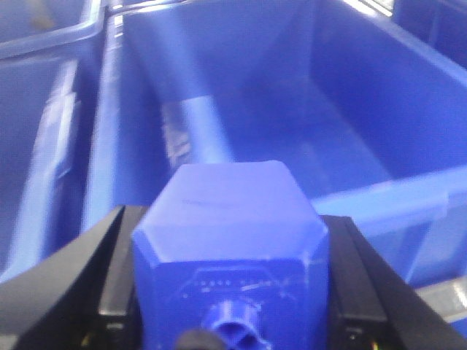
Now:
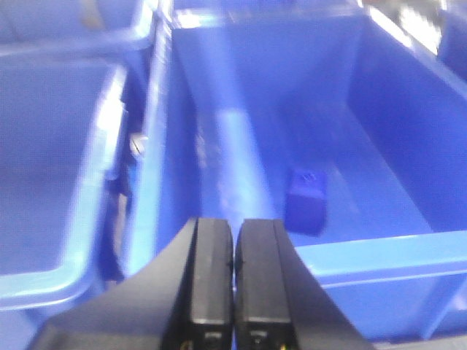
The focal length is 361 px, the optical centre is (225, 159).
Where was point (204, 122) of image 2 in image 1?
[169, 110]
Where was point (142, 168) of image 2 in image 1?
[94, 158]
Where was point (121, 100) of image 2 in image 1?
[71, 93]
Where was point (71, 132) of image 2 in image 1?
[27, 134]
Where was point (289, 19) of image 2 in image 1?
out of view
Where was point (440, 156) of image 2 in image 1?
[401, 115]
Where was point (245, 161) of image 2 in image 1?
[213, 145]
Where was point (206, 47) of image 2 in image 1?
[161, 32]
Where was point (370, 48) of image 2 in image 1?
[325, 17]
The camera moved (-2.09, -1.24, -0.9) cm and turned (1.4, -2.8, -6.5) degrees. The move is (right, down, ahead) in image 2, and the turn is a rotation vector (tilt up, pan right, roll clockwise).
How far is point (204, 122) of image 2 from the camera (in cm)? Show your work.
Same point in image 1: (169, 110)
Lens distortion: small
Corrected for the turn = (169, 110) rotated by (-1.4, 2.8, 6.5) degrees = (192, 114)
Parallax in x = 192 - 204 = -12 px
Pixels from centre = 192 - 225 = -33 px
Depth = (focal length × move right - pixels from centre × move ahead) / parallax = (361 × (-2.09) - (-33) × (-0.9)) / (-12) = (-754.49 - 29.7) / (-12) = -784.19 / (-12) = 65.3 cm
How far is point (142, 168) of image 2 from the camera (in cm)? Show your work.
Same point in image 1: (94, 158)
Lens distortion: small
Corrected for the turn = (94, 158) rotated by (-1.4, 2.8, 6.5) degrees = (114, 153)
Parallax in x = 114 - 142 = -28 px
Pixels from centre = 114 - 225 = -111 px
Depth = (focal length × move right - pixels from centre × move ahead) / parallax = (361 × (-2.09) - (-111) × (-0.9)) / (-28) = (-754.49 - 99.9) / (-28) = -854.39 / (-28) = 30.5 cm
